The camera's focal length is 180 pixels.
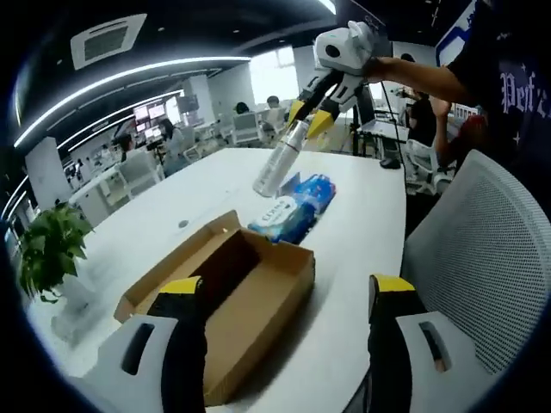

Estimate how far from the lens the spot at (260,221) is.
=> 401 millimetres
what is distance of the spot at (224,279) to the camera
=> 316 millimetres
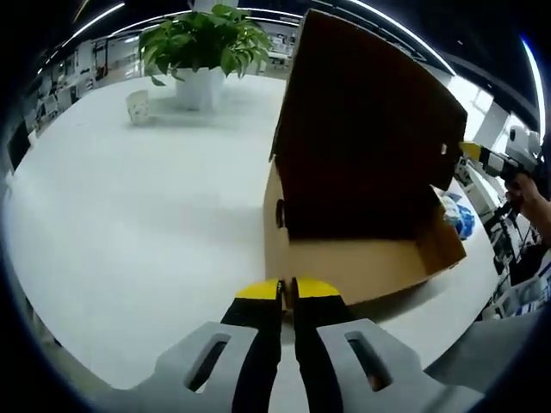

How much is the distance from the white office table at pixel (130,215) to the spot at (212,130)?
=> 257 millimetres
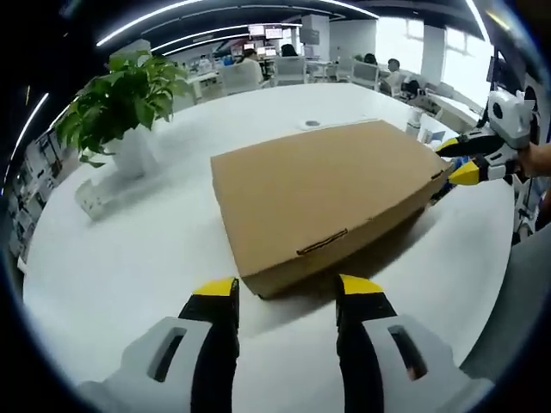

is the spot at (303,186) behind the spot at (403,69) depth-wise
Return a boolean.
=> false
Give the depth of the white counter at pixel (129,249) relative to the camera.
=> 216 millimetres
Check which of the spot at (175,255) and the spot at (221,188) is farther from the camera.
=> the spot at (175,255)
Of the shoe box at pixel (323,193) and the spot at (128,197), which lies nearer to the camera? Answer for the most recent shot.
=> the shoe box at pixel (323,193)
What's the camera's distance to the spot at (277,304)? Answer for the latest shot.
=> 171 millimetres
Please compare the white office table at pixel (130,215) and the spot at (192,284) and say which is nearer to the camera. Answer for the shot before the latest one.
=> the spot at (192,284)
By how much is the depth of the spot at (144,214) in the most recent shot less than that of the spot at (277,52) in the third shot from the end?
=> 3957 millimetres
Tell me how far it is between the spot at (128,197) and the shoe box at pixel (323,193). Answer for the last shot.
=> 420 millimetres
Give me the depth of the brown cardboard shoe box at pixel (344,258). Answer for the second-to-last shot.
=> 216 millimetres
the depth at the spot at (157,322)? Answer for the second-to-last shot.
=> 127 millimetres
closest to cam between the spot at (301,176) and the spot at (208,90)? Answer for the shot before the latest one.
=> the spot at (301,176)
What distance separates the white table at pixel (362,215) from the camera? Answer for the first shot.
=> 456 millimetres
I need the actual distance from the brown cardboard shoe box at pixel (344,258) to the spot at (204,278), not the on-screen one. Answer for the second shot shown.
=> 172 millimetres
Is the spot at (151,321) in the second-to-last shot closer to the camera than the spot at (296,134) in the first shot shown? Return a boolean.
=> true
